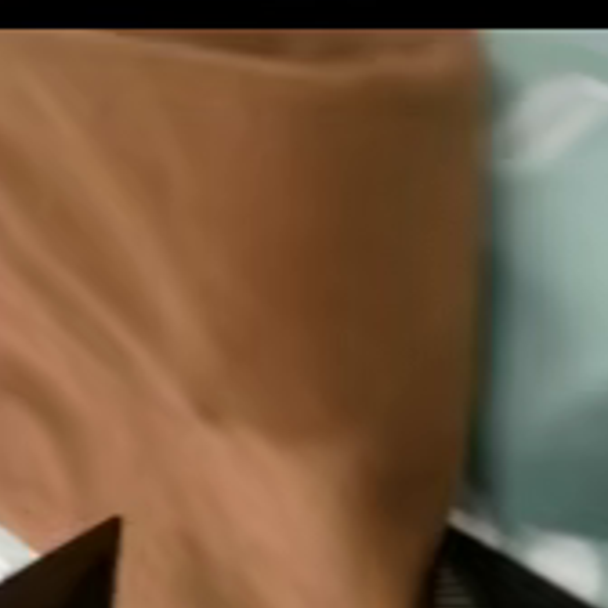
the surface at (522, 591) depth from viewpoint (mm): 146
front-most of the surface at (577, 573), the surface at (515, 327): surface at (515, 327)
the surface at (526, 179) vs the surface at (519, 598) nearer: surface at (526, 179)
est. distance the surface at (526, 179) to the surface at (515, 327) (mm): 24
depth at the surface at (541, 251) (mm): 123
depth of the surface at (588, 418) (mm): 136
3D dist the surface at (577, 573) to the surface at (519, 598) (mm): 16
